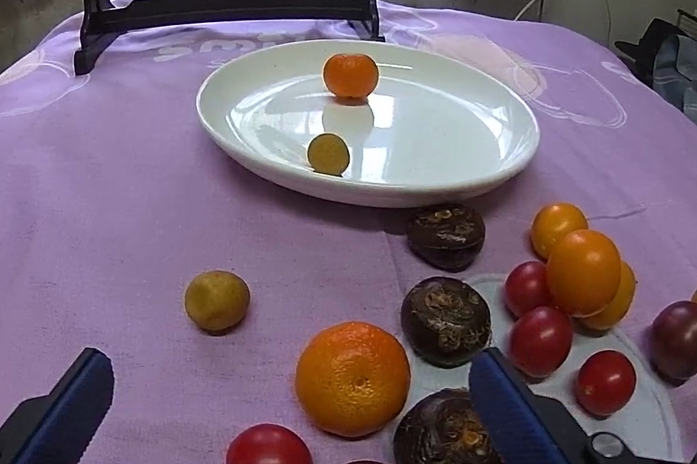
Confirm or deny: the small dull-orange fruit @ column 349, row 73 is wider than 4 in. no
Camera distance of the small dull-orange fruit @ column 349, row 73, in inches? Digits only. 12.9
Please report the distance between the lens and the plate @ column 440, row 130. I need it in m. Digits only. 0.321
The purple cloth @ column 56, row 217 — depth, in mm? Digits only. 247
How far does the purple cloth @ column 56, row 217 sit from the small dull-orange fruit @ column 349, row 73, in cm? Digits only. 24.0
